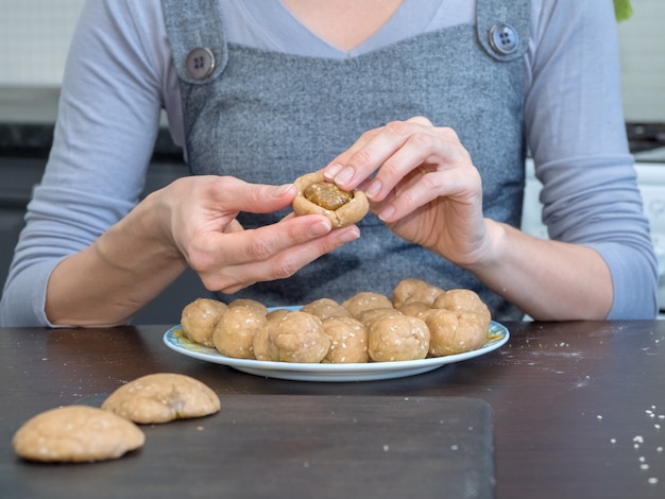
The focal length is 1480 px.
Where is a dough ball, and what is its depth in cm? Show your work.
Pixel: (77, 435)
Edge pixels: (12, 440), (142, 433)
Size in the image = √((142 - 12)² + (440 - 433)²) = 130 px
Physical size ≈ 8.1 cm
Depth = focal length · physical size / size in the image = 1480 · 8.1 / 130 = 92.2 cm
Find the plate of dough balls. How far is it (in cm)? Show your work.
Pixel: (342, 333)
Edge pixels: (164, 340), (505, 327)
Size in the image = √((505 - 164)² + (340 - 327)²) = 341 px
Physical size ≈ 26.0 cm
Depth = focal length · physical size / size in the image = 1480 · 26.0 / 341 = 112.8 cm
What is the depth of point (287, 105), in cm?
150.6
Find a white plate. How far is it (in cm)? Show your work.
Pixel: (329, 368)
Edge pixels: (173, 349), (508, 337)
Size in the image = √((508 - 173)² + (349 - 337)²) = 335 px
Physical size ≈ 24.9 cm
Depth = focal length · physical size / size in the image = 1480 · 24.9 / 335 = 110.0 cm
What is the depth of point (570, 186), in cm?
149.8
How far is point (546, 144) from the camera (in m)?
1.53
